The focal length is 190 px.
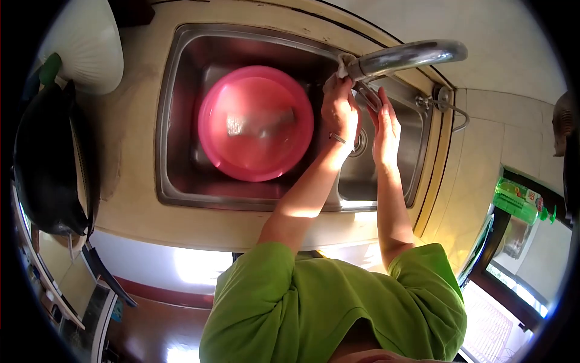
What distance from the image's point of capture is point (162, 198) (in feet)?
1.01

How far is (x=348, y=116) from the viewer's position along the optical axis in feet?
0.96

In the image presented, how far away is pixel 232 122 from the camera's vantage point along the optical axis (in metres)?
0.46

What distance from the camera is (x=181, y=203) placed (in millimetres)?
333

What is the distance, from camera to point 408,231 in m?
0.32

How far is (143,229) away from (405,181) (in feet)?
2.51

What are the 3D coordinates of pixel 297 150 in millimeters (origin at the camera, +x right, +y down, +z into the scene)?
(8, -67, 492)

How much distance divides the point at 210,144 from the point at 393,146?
0.41m

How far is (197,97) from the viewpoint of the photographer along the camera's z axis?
1.388 ft

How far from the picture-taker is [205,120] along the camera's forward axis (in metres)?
0.41

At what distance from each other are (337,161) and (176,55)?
1.240ft

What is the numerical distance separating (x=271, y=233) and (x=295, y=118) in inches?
12.71

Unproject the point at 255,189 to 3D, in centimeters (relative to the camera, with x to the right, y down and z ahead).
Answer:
(-10.6, 3.7, 49.4)

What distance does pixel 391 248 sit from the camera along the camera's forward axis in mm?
323

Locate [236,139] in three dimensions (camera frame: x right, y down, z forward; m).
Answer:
(-0.157, -0.096, 0.478)

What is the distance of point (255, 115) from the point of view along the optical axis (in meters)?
0.46
